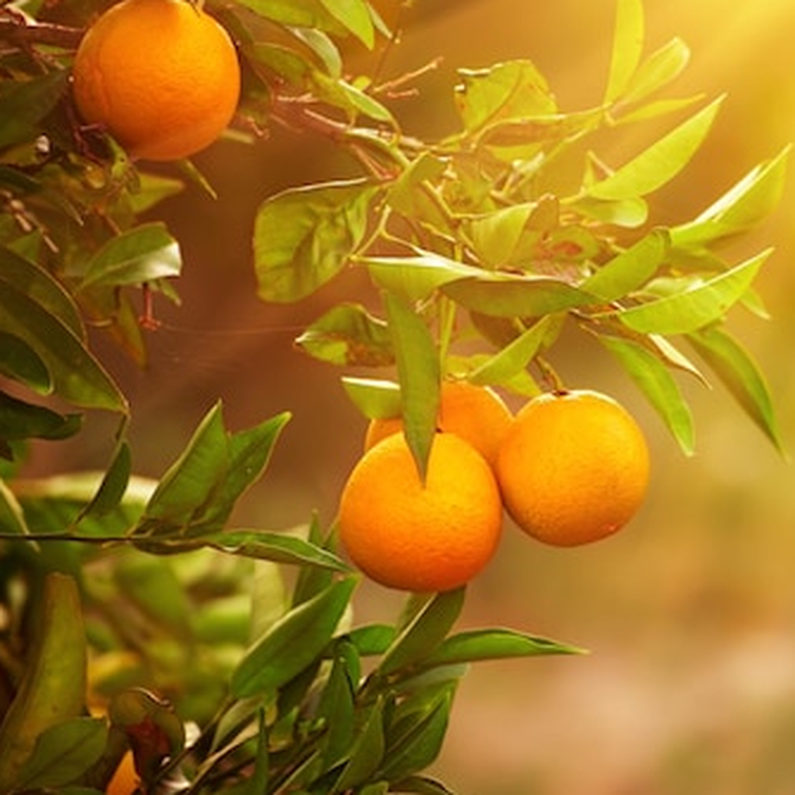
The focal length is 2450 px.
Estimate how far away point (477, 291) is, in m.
1.09
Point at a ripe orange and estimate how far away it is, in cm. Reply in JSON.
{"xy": [158, 77], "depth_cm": 107.7}
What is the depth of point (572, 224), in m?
1.18
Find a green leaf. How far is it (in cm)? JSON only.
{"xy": [415, 377], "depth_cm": 109.9}
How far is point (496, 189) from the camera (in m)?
1.18
